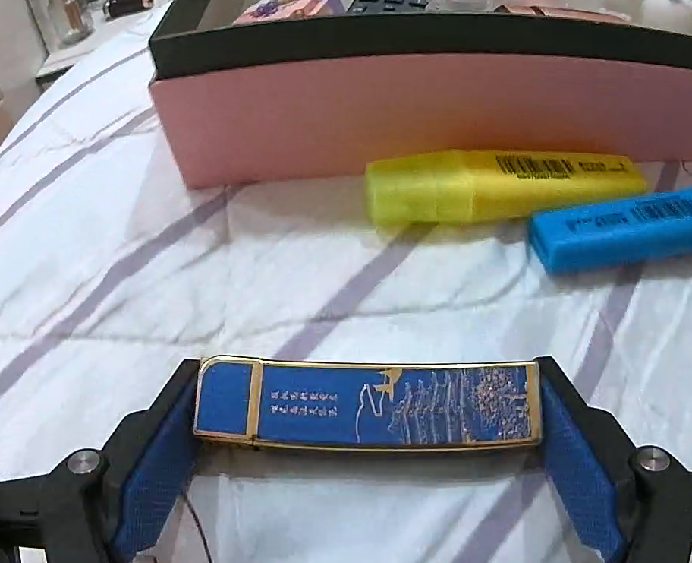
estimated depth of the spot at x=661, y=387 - 10.5 cm
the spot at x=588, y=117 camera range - 13.9 cm
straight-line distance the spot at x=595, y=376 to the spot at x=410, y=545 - 6.4 cm
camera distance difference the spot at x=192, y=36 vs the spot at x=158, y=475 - 3.2 cm
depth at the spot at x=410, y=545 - 9.0 cm
